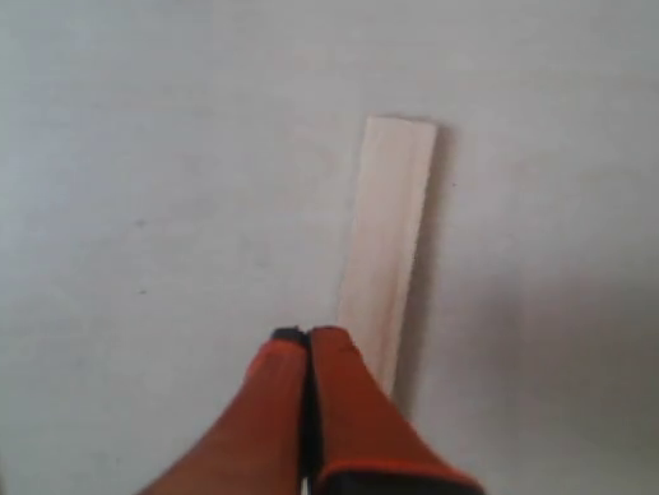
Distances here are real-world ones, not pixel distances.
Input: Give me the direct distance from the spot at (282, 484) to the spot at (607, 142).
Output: 5.3 inches.
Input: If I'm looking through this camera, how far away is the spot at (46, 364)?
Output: 7.0 inches.
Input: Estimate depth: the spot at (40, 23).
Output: 6.5 inches.
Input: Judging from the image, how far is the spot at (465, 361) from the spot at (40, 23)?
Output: 5.8 inches.
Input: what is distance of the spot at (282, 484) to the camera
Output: 2.8 inches.
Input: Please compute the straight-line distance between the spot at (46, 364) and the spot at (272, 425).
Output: 4.7 inches.
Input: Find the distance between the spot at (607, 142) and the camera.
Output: 6.5 inches.
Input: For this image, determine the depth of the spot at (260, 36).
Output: 6.4 inches.
